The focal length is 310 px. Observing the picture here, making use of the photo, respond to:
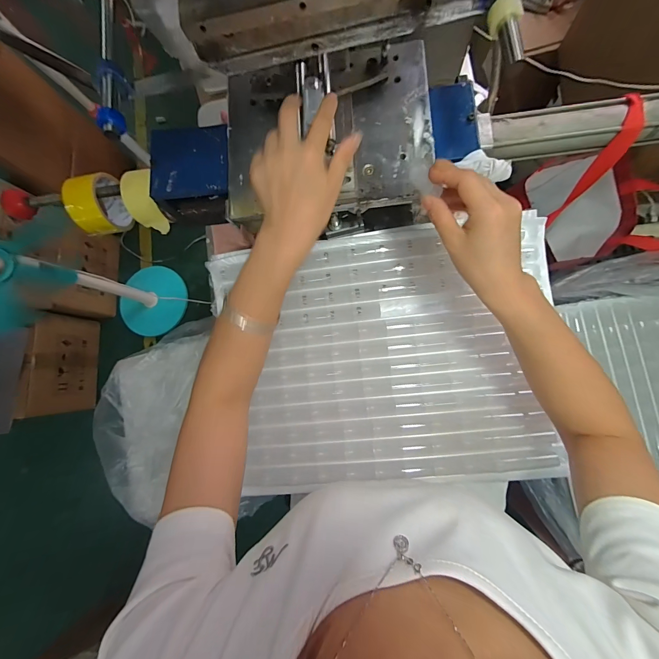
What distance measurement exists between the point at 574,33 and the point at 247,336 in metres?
1.108

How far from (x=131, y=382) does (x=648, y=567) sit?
3.297 ft

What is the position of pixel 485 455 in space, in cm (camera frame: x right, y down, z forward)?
(19.8, 15.9, 39.2)

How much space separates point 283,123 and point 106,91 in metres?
0.176

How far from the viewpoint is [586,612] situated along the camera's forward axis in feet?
0.554

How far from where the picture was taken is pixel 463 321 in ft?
1.372

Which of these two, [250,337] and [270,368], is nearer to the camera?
[250,337]

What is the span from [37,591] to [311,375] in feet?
7.295

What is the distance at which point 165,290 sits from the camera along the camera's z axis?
122.7cm

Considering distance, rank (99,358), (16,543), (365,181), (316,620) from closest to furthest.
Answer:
(316,620) < (365,181) < (99,358) < (16,543)

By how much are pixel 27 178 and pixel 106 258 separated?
1.039 feet

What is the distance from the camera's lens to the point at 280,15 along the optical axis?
211 mm

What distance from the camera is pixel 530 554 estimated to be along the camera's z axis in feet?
0.652

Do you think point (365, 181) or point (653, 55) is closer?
point (365, 181)

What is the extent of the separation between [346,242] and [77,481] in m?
2.145

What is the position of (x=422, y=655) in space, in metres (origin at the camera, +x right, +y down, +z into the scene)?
(0.046, 0.163, 0.154)

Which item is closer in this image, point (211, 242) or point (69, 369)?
point (211, 242)

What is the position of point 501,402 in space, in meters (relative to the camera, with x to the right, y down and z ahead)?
(0.221, 0.093, 0.397)

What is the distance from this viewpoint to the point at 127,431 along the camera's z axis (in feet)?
2.766

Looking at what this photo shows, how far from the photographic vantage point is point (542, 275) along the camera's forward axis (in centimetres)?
41.2

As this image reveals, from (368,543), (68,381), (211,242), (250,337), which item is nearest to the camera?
(368,543)

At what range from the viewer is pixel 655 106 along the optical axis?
373mm

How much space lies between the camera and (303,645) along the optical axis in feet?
0.527
